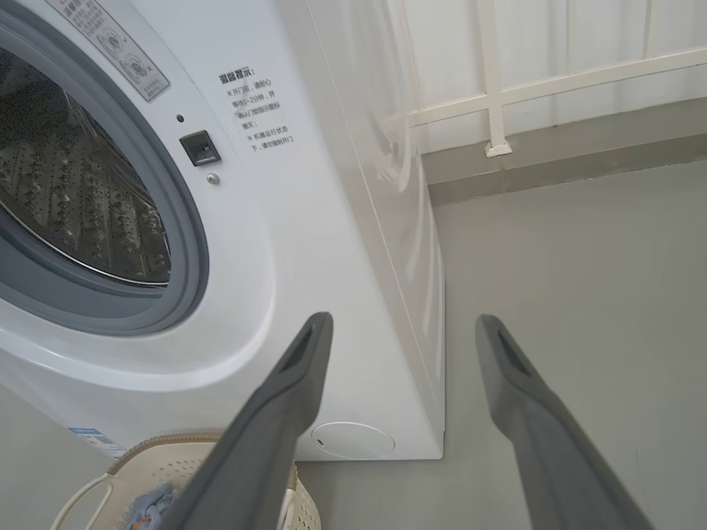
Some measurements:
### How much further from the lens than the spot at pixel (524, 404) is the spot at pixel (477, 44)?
About 78.9 cm.

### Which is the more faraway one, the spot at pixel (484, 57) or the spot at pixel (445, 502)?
I think the spot at pixel (484, 57).

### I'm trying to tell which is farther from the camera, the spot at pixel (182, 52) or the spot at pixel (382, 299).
The spot at pixel (382, 299) is deeper.

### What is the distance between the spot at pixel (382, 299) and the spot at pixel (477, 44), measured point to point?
About 85.8 cm, straight-line.

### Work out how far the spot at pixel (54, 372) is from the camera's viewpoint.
It's 46.9 cm away.

